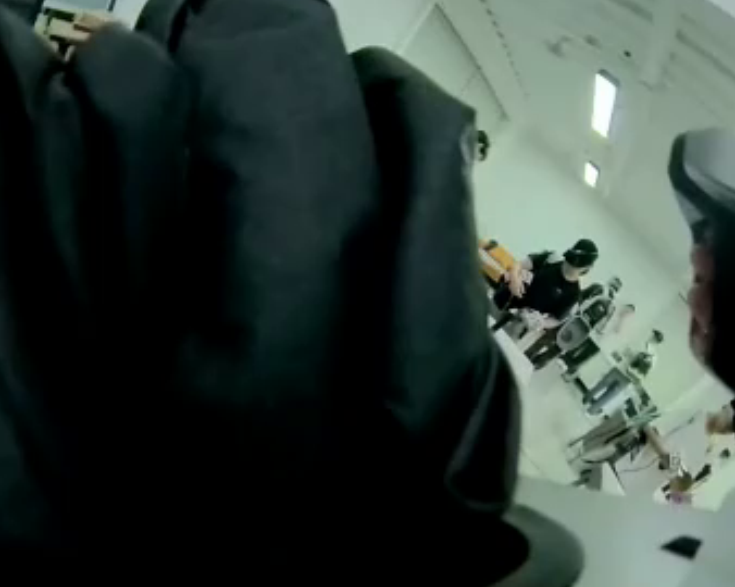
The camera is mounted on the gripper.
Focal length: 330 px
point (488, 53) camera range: 3.7m.
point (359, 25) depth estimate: 2.3m.
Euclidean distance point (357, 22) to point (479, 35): 1.9m.
